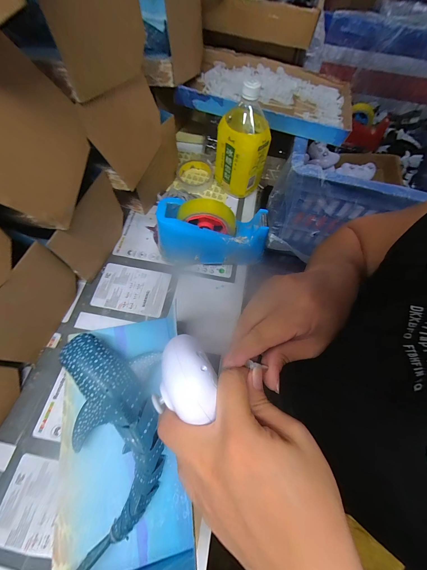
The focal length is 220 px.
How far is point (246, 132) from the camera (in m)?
0.391
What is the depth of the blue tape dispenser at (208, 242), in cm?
39.4
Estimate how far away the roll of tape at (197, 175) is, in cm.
51.5
